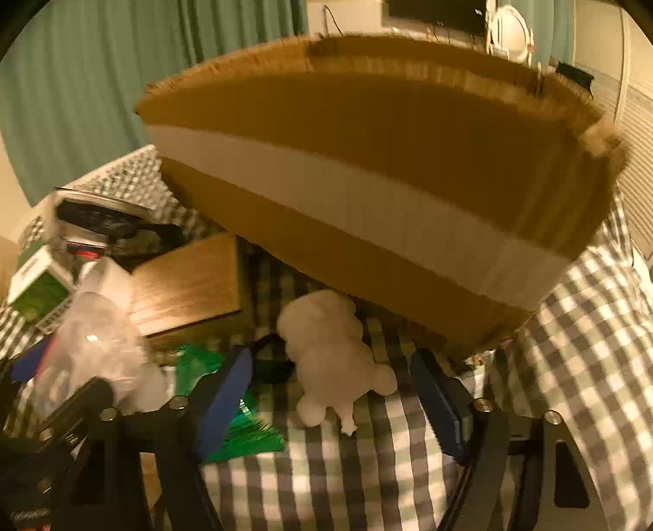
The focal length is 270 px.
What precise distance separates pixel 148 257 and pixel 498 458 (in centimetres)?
26.8

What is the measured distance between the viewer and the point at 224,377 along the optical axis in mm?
90

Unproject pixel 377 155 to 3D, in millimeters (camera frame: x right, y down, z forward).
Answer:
(14, -31, 69)

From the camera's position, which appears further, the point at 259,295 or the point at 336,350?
the point at 259,295

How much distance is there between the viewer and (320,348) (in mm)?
143

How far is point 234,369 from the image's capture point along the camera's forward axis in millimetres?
98

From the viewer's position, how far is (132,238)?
21.1 centimetres

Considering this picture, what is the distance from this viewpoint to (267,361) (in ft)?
0.534

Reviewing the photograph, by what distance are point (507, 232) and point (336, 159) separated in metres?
0.055

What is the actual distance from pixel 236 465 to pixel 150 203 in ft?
1.114

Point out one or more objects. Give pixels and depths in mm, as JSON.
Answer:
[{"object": "white figurine", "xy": [332, 353], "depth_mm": 140}]

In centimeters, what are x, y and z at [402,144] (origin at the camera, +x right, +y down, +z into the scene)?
(1.9, -3.2, 6.2)

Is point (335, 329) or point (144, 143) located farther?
point (144, 143)

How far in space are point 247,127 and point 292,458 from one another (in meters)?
0.166

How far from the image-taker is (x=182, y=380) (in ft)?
0.485

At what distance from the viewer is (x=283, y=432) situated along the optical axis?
5.18 inches

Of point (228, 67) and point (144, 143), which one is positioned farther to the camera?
point (144, 143)

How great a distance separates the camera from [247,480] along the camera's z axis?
0.370ft
